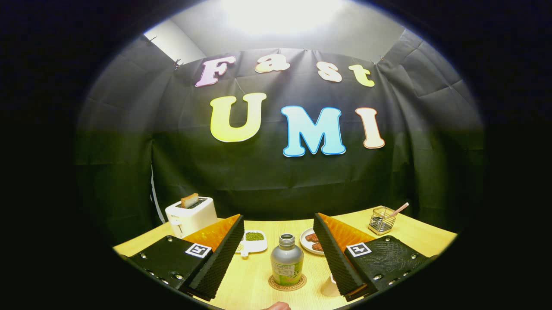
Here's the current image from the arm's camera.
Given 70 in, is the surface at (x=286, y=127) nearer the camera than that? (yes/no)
yes
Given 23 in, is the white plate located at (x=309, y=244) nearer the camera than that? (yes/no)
yes
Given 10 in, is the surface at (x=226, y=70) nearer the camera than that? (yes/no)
no
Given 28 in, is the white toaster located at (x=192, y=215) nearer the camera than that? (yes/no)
yes
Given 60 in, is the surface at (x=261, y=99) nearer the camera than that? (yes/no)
yes
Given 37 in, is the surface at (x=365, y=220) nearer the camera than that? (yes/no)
yes
